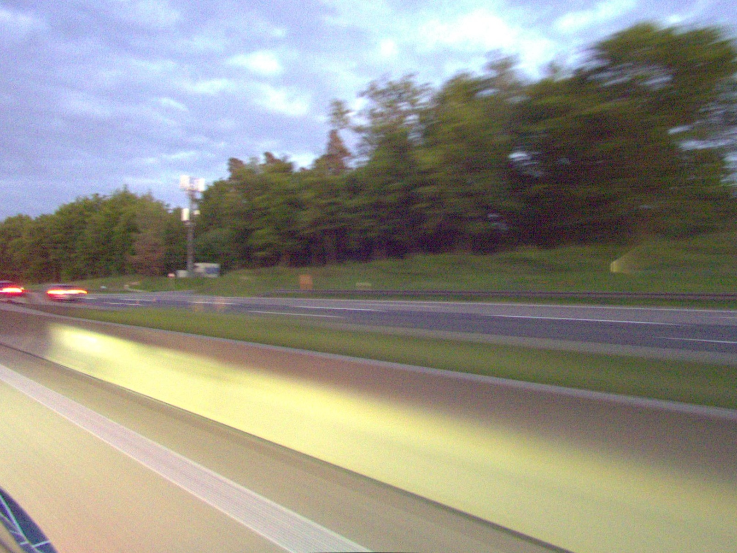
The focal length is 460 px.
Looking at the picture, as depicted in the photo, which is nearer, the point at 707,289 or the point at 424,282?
the point at 707,289

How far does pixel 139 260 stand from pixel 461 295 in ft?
199

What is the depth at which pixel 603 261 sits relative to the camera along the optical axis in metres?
30.4

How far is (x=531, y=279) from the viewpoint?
101 ft

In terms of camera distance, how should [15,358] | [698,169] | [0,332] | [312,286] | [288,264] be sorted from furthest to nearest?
[288,264] → [312,286] → [698,169] → [0,332] → [15,358]

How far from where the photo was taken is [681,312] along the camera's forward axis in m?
20.0

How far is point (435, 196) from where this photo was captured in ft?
117

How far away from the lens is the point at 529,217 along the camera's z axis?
3991cm

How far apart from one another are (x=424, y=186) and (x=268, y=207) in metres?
19.7

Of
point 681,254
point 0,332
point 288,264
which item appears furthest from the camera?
point 288,264

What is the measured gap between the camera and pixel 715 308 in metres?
21.1

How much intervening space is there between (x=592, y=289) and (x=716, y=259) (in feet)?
22.4

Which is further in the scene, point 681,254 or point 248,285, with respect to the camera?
point 248,285

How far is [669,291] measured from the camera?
23714mm

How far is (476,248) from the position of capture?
45771 millimetres

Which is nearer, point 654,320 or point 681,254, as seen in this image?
point 654,320

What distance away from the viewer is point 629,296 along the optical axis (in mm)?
23501

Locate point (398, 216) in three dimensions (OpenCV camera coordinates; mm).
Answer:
(2846, -5580, 44165)

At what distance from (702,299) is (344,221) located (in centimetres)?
3082

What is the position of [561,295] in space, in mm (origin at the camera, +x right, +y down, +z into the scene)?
(10761, 1008, 25686)

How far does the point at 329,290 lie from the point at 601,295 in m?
23.7

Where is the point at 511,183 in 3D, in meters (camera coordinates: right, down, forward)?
(12.57, -7.99, 40.48)

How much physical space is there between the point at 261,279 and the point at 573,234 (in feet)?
111
